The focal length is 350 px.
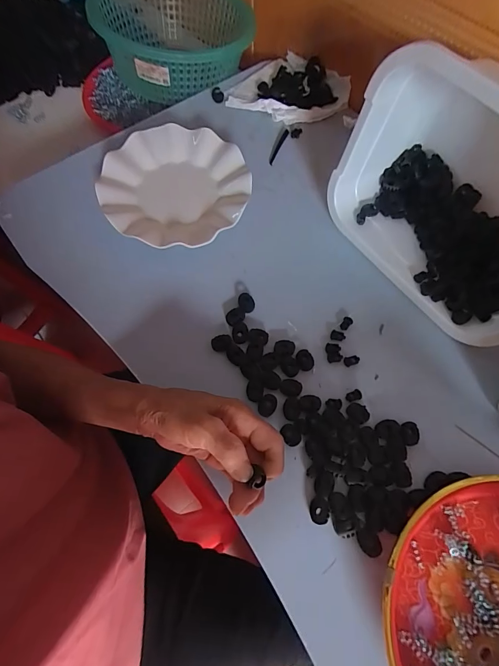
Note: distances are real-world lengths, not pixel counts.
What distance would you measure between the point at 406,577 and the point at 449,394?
0.170 metres

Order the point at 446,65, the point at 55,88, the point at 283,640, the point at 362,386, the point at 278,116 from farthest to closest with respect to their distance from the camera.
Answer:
1. the point at 55,88
2. the point at 278,116
3. the point at 283,640
4. the point at 362,386
5. the point at 446,65

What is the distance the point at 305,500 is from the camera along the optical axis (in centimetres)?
32.2

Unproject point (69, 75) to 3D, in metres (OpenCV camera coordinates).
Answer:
(-0.341, -0.487, 0.668)

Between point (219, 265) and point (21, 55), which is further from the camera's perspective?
point (21, 55)

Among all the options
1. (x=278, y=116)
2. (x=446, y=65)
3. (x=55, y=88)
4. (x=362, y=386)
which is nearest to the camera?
(x=446, y=65)

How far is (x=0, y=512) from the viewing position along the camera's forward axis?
0.775 feet

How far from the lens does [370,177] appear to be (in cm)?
42.4

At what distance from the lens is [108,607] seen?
33.8 cm

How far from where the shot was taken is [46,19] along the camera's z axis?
72.7 centimetres

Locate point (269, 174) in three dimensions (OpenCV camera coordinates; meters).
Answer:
(0.027, -0.217, 0.482)

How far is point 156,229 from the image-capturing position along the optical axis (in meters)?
0.438

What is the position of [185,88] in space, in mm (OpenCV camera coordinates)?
(-98, -375, 541)

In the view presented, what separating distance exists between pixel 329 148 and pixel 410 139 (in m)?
0.106

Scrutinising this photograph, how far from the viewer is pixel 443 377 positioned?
0.361m

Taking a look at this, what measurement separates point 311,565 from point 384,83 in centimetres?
42.3

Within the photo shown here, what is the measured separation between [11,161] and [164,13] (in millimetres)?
394

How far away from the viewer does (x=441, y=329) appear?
0.380 metres

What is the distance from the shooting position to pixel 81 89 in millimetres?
652

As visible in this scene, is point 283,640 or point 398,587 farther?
point 283,640

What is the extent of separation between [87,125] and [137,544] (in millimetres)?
638

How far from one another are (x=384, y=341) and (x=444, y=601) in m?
0.231

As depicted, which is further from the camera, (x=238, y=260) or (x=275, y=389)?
(x=238, y=260)
